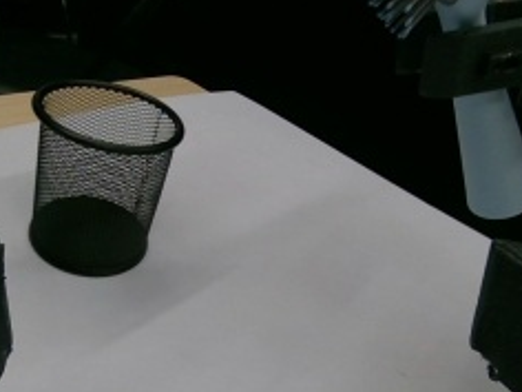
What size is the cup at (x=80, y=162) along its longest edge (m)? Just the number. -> 0.127
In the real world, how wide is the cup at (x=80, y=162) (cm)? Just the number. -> 7.6
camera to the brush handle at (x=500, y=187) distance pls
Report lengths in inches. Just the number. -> 8.5
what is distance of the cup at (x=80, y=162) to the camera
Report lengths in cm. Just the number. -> 26.4
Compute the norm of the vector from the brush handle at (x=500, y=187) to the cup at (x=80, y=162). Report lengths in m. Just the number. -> 0.209
